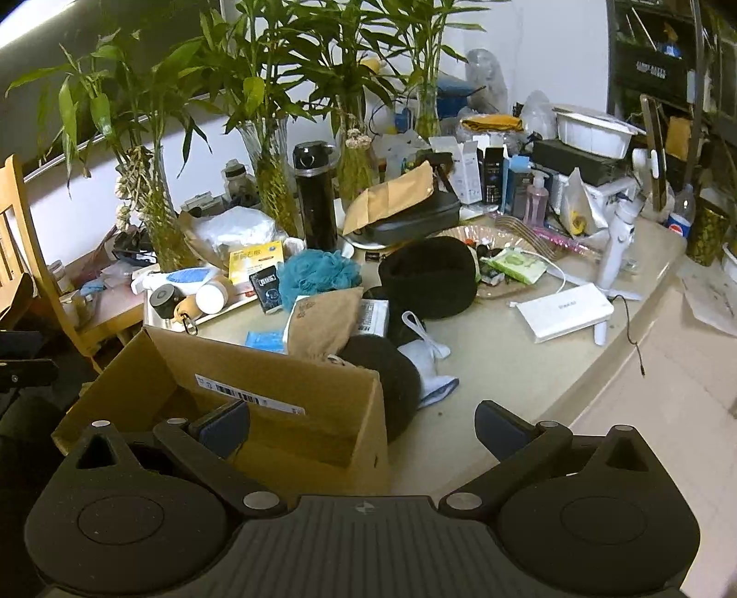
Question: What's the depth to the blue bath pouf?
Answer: 503 millimeters.

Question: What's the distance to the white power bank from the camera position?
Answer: 469 millimeters.

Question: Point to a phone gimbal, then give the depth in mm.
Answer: [617, 239], 424 millimeters

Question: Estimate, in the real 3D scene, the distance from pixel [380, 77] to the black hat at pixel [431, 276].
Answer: 569 millimeters.

